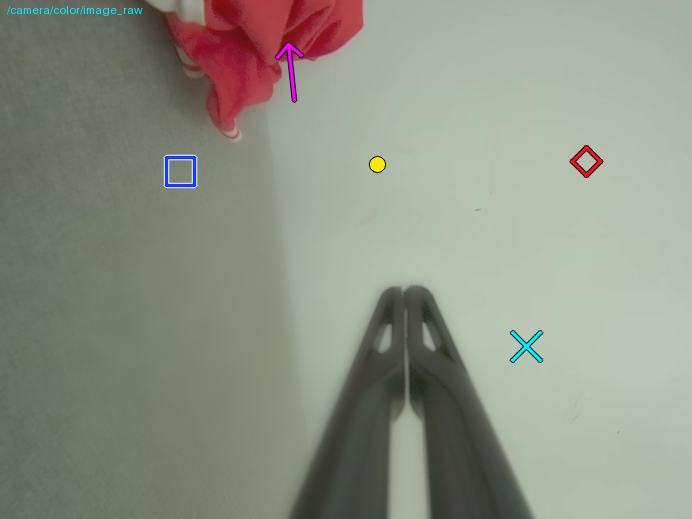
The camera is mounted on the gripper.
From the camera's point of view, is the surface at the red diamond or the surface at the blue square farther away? Probably the surface at the red diamond.
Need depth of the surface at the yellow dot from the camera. Maybe 0.588m.
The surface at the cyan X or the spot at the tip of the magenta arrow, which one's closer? The spot at the tip of the magenta arrow is closer to the camera.
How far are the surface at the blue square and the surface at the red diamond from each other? Looks like 0.550m.
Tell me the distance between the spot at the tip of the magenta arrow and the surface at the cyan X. ~0.662m
